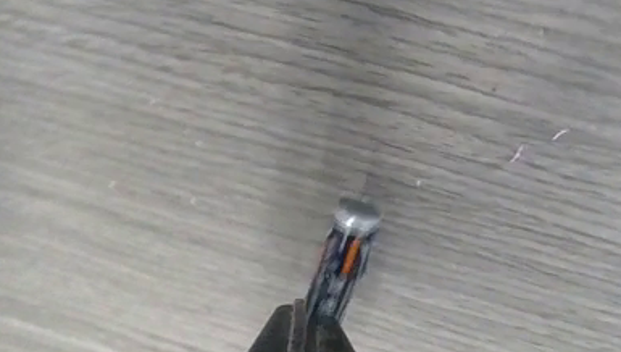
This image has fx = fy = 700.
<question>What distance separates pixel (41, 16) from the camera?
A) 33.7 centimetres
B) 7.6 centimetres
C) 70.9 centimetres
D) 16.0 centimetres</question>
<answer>D</answer>
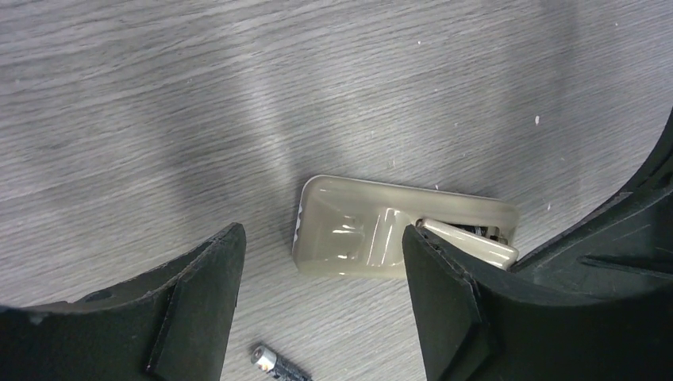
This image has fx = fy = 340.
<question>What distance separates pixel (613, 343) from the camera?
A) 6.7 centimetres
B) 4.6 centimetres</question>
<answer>B</answer>
